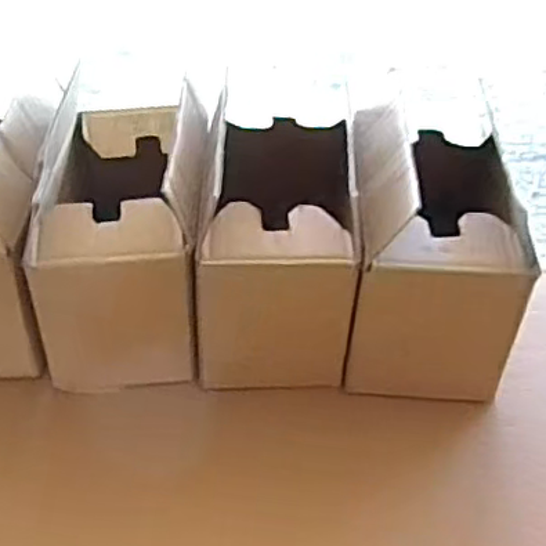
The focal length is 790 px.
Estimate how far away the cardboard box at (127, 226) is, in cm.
73.4
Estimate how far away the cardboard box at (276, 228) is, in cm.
73.8
